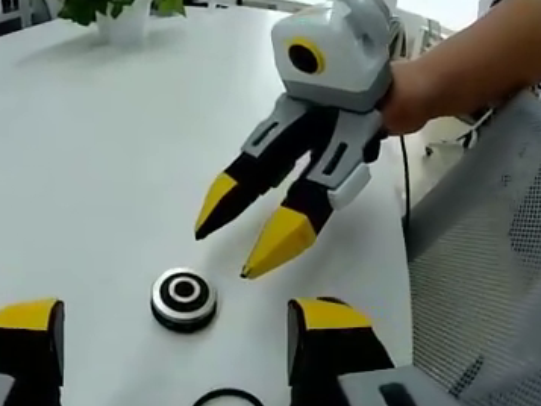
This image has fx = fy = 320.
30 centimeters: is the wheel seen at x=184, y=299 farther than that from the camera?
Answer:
no
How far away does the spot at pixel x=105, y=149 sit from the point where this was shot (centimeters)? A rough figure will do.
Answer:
32 centimeters
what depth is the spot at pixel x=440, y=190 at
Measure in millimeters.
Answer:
305 millimeters
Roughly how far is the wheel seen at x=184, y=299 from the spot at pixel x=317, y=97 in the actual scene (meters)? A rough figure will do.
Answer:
0.16 meters
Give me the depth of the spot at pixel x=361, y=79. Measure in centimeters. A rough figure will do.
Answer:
19 centimeters
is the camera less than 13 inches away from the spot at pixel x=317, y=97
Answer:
yes
